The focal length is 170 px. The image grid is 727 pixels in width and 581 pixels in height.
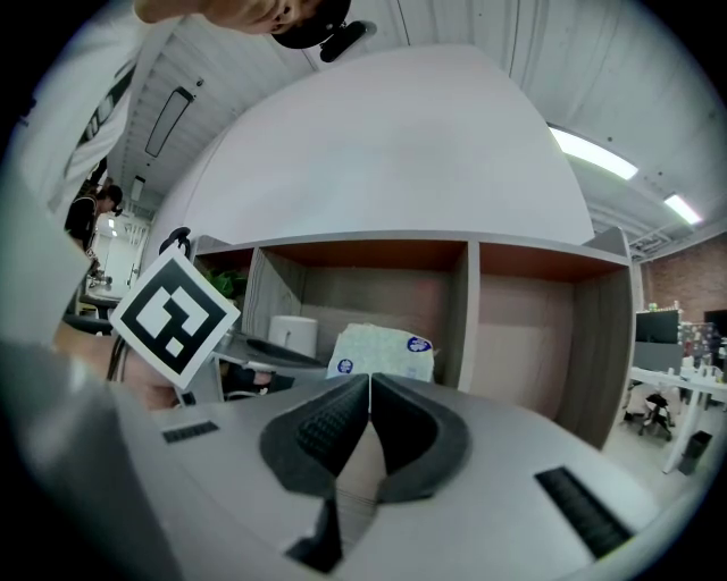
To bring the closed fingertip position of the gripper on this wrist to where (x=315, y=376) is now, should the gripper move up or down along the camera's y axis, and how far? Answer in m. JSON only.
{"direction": "down", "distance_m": 0.035}

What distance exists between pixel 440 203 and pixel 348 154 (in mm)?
290

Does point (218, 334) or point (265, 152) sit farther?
point (265, 152)

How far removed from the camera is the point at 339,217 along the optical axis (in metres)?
0.362

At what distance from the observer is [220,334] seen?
0.085 m

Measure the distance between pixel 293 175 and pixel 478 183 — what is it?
49.9cm

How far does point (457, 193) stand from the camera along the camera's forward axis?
0.956ft

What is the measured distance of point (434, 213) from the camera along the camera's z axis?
30.0 cm

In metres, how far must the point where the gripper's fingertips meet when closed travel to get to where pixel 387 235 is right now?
0.141

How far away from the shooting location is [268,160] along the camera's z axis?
520mm

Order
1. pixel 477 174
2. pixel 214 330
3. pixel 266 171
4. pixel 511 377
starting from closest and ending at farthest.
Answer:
pixel 214 330
pixel 511 377
pixel 477 174
pixel 266 171

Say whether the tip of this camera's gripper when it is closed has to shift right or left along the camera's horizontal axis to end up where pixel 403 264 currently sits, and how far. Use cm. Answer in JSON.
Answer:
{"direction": "right", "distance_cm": 6.7}

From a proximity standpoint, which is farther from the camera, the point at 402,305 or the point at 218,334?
the point at 402,305

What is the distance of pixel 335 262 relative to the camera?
1.041ft

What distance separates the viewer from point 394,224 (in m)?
0.320

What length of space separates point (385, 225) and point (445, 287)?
0.165 m

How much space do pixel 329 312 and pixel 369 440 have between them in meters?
0.272

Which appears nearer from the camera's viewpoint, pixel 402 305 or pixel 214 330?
pixel 214 330

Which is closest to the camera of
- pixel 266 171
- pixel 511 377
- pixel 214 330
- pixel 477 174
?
pixel 214 330

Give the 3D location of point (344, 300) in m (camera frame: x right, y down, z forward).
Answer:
(-0.045, 0.020, 0.334)

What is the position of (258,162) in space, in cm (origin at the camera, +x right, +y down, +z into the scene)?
(-45.4, -52.9, 54.6)

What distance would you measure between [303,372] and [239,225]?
1.973ft

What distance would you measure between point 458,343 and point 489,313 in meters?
0.134

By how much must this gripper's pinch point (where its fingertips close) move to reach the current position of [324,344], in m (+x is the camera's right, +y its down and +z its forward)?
(-0.080, 0.057, 0.224)

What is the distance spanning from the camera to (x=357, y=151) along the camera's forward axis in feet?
1.261

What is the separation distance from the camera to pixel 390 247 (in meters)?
0.210

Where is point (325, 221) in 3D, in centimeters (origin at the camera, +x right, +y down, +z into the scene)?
(-9.7, -15.6, 37.1)
